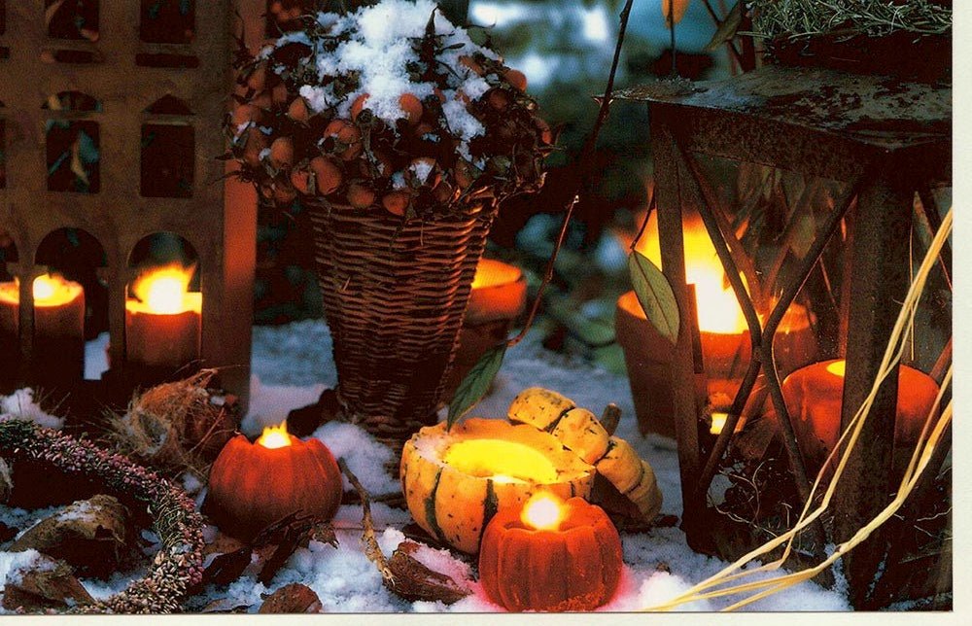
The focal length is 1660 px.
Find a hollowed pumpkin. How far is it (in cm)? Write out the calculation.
Position in the image: (482, 474)
Opposite edges: (402, 490), (587, 463)
Apparent size = √((587 - 402)² + (490 - 463)²) = 187 px
True size ≈ 12.3 cm
Depth = focal length · true size / apparent size = 1660 · 12.3 / 187 = 109.2 cm
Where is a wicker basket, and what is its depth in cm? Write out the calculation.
Position in the image: (396, 308)
Opposite edges: (384, 442), (399, 219)
Apparent size = √((399 - 384)² + (442 - 219)²) = 224 px
True size ≈ 16.1 cm
Depth = focal length · true size / apparent size = 1660 · 16.1 / 224 = 119.3 cm
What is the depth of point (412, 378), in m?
1.23
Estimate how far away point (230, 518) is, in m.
1.12
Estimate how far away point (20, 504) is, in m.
1.14
